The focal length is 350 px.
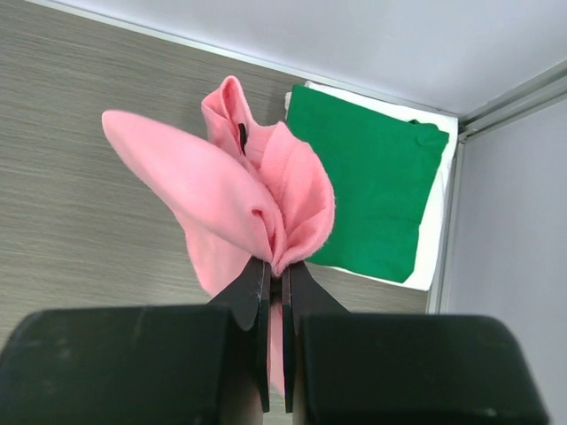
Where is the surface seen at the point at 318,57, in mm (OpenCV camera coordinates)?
(46, -209, 469)

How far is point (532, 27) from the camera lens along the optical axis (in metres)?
0.35

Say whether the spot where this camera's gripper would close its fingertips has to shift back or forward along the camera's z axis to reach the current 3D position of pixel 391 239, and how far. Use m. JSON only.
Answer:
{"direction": "forward", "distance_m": 0.276}

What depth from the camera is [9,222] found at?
39.0 centimetres

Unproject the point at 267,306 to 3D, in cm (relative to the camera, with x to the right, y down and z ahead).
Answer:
(-0.4, 2.3, 8.3)

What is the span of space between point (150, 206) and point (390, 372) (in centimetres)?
42.9

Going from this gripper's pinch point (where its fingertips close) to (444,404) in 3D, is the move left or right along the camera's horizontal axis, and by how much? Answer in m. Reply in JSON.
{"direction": "right", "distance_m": 0.016}

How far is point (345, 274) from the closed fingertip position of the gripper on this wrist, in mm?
329

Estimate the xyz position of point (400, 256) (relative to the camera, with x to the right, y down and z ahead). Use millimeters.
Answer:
(144, 55, 431)

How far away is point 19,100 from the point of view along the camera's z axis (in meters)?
0.41

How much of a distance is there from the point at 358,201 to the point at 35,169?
1.247 feet

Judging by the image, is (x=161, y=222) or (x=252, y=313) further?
(x=161, y=222)

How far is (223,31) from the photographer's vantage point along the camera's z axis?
447mm

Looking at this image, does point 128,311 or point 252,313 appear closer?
point 128,311

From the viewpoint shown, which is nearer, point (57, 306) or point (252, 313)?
point (252, 313)

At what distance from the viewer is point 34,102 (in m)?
0.41

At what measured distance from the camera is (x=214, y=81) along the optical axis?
1.497 ft

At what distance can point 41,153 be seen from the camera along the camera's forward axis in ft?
1.33

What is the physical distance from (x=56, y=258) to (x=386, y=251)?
39.0 cm

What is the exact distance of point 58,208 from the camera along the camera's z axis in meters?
0.40

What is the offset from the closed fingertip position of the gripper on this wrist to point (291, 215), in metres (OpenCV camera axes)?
(0.005, -0.017, -0.012)

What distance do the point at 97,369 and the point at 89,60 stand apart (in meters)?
0.50

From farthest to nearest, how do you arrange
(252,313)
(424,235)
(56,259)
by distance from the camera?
1. (424,235)
2. (56,259)
3. (252,313)

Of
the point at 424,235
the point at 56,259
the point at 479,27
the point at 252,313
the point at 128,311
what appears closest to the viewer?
the point at 128,311

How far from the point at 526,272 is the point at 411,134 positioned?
21.2 centimetres

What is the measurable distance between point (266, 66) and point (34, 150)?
30.6 cm

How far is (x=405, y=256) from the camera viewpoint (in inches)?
17.01
